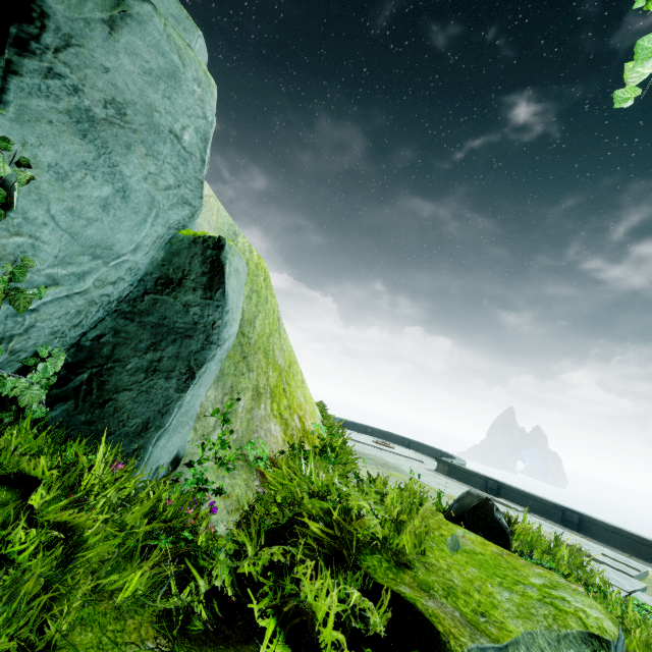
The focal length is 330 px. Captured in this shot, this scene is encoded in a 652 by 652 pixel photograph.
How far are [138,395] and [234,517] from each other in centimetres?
177

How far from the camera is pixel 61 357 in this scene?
3004 mm

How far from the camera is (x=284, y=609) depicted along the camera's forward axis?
1.42 meters

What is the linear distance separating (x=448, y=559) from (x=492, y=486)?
1880 cm

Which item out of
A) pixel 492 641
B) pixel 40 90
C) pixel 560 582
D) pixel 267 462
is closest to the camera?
pixel 492 641

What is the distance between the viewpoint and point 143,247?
3.31m

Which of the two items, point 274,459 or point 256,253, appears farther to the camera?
point 256,253

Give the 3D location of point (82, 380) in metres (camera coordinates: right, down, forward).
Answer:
(-2.29, 0.51, 3.05)

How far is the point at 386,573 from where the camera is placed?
2.32 metres

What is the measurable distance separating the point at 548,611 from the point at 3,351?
4.44 m

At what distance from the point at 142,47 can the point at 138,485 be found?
13.1ft

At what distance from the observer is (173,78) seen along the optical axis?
3254 millimetres

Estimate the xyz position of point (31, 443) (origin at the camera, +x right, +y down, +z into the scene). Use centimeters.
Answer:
(-235, 94, 260)

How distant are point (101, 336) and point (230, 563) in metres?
2.59

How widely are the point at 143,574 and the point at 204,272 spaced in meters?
2.78

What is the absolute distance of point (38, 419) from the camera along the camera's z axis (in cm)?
284

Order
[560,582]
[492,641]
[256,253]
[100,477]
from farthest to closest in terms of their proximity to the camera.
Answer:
[256,253] > [560,582] > [100,477] > [492,641]

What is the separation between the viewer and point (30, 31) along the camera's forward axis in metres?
2.43

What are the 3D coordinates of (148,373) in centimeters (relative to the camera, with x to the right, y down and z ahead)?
(-181, 48, 331)

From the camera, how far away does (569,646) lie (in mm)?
2115

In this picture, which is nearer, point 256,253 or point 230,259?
point 230,259

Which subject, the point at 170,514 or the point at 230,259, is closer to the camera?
the point at 170,514

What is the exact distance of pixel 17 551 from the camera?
1750mm
